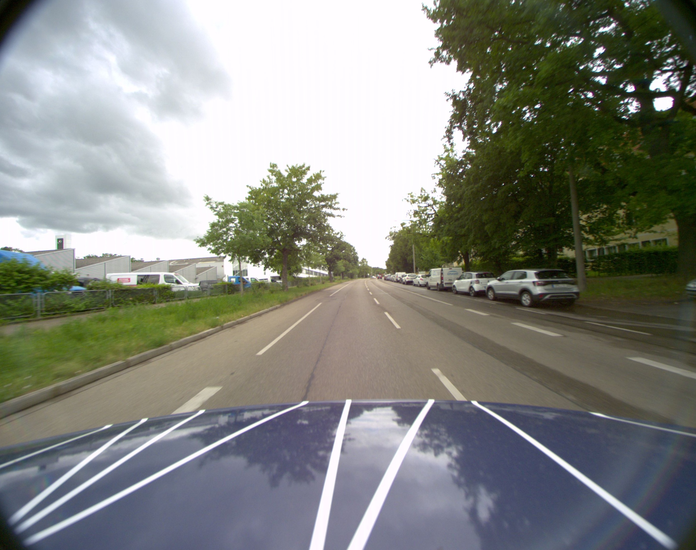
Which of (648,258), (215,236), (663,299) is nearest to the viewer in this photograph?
(663,299)

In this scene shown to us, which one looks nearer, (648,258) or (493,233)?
(493,233)

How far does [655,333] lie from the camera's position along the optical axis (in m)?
6.20

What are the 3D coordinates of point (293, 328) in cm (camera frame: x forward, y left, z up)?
(813, 186, -167)

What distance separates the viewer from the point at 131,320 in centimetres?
797

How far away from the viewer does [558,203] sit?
55.9ft

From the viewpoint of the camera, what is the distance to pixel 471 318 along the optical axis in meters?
9.15

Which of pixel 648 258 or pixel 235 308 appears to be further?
pixel 648 258

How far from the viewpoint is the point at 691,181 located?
26.4 ft

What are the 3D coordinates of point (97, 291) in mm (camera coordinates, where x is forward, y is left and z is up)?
(10918, 11239, -607)

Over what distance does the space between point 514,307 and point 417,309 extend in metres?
4.29

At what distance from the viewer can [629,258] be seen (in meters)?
19.5

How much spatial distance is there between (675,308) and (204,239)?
19240 mm

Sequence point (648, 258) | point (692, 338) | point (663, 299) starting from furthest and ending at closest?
point (648, 258) > point (663, 299) > point (692, 338)

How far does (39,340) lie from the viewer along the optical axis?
18.4 ft

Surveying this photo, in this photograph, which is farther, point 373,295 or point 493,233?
point 373,295

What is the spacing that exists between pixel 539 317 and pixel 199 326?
11516 millimetres

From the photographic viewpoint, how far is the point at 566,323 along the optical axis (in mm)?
7719

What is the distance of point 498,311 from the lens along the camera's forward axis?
407 inches

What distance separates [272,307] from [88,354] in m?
7.60

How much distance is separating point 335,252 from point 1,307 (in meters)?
40.9

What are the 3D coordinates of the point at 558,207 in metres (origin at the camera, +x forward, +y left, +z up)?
(15.90, -13.62, 4.52)

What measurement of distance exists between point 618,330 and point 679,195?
24.3 ft
